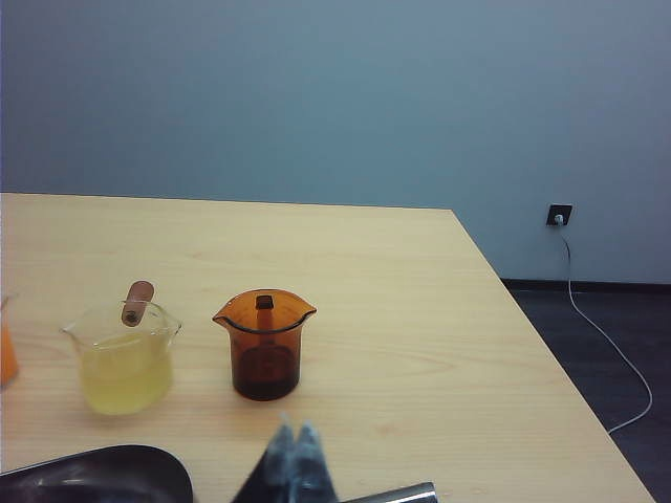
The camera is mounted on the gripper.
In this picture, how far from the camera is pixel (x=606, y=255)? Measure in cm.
208.5 cm

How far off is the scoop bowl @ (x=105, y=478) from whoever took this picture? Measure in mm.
229 mm

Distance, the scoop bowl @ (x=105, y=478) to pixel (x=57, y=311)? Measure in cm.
25.2 cm

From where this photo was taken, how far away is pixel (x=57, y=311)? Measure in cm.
43.0 cm

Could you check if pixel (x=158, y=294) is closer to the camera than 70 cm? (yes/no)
yes

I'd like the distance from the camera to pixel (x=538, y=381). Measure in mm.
377 mm

